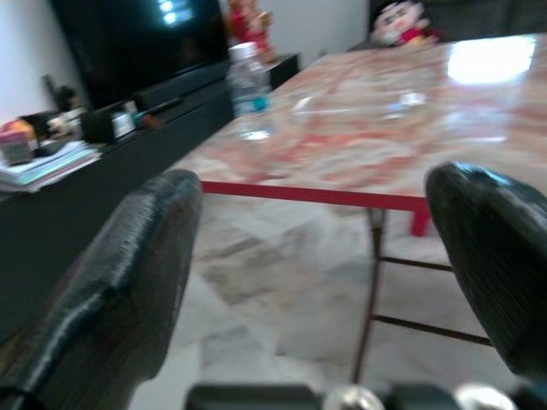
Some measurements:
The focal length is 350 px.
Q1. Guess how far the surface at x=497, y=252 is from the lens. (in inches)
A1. 2.7 inches

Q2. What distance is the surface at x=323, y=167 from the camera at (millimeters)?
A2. 405 millimeters

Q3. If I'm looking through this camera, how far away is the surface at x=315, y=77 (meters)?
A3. 0.843 meters

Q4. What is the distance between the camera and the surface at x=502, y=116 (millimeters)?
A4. 460 millimeters

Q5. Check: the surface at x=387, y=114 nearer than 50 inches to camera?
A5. yes

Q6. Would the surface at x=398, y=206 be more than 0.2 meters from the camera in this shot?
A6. yes

